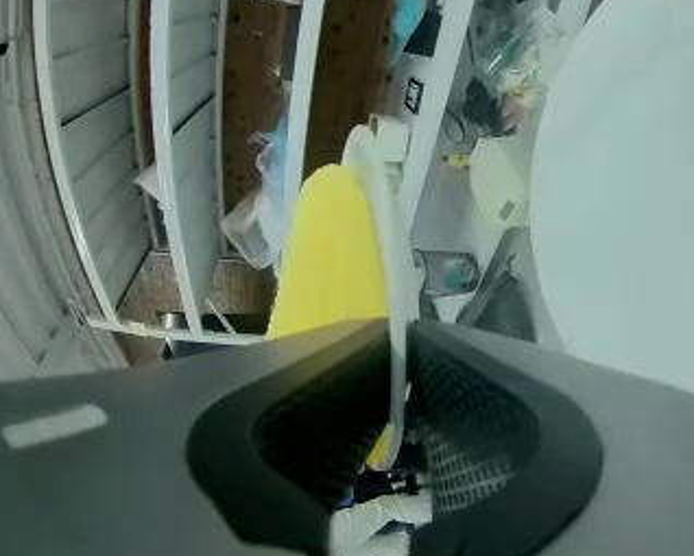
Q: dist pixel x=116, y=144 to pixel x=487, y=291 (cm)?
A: That's roughly 179 centimeters.
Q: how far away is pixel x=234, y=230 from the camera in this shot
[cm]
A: It's about 128 centimeters away.
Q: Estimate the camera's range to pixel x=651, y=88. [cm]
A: The camera is 20 centimeters from pixel x=651, y=88.
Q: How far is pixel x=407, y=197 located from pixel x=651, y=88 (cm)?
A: Around 95 centimeters, point to point.
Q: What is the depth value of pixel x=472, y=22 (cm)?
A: 100 centimeters, roughly.
